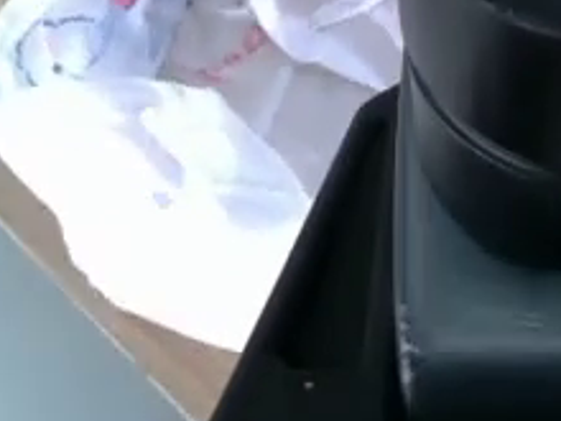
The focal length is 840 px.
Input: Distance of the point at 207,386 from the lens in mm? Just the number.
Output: 411
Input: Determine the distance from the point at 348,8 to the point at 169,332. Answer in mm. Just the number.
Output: 189
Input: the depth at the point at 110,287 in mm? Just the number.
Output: 434
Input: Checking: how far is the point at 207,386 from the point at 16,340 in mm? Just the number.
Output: 996
